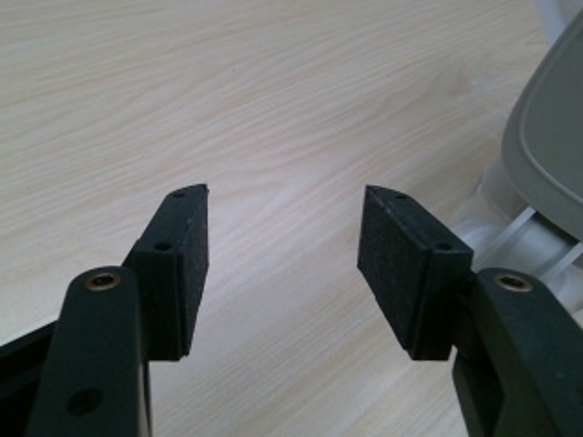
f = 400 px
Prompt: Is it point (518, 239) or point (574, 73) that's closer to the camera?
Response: point (574, 73)

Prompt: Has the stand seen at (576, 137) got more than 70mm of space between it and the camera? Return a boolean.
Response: True

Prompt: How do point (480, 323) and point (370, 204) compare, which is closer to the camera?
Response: point (480, 323)

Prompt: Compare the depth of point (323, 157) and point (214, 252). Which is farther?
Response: point (323, 157)

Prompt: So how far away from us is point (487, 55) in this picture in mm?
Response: 417

